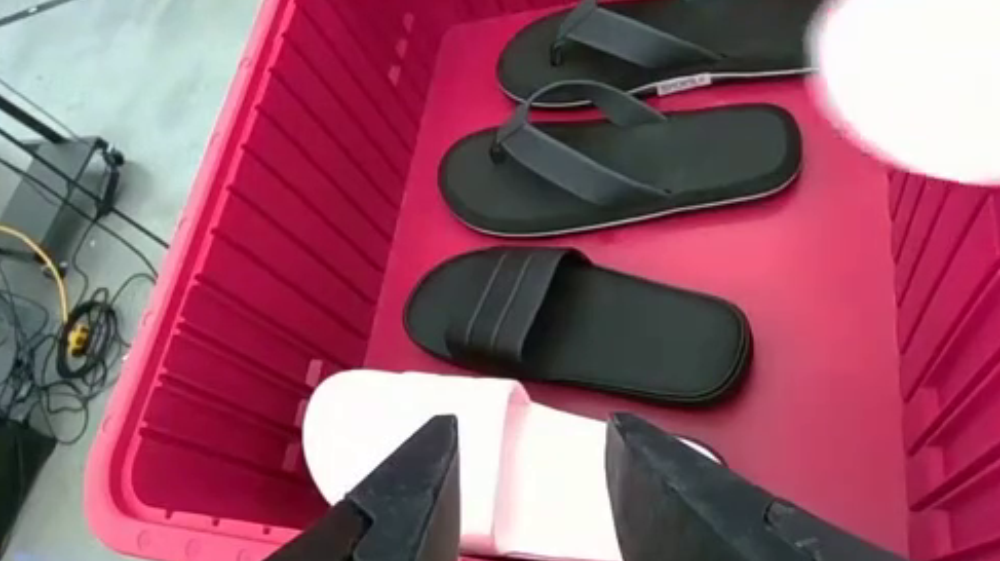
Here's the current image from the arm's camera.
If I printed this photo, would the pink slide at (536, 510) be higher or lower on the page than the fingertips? In the photo, the pink slide at (536, 510) appears lower than the fingertips.
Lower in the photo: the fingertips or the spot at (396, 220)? The fingertips are lower in the photo.
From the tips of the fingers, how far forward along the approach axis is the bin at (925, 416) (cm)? 22.5 centimeters or so.
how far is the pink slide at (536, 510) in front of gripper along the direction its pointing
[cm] That'd be 21.8 centimeters.
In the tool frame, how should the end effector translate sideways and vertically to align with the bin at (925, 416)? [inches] It's 9.3 inches to the right and 4.6 inches down in the gripper's frame.
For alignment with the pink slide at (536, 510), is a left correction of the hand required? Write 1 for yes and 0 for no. 0
